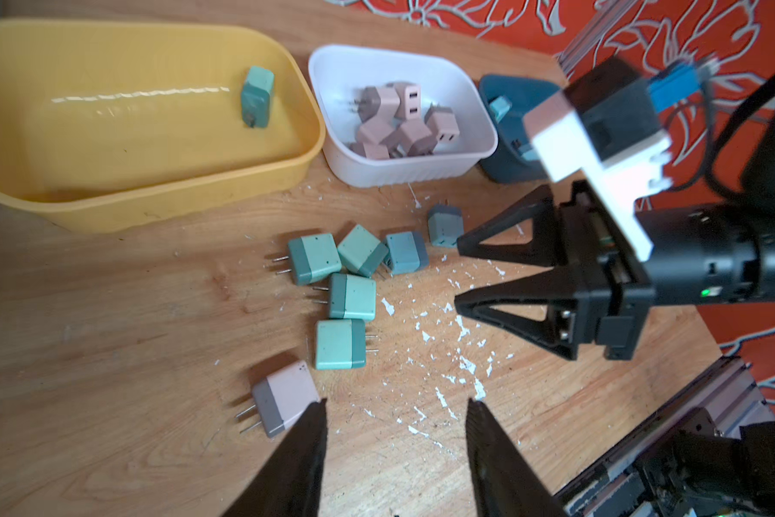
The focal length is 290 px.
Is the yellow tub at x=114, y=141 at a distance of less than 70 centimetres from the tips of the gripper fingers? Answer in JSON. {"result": true}
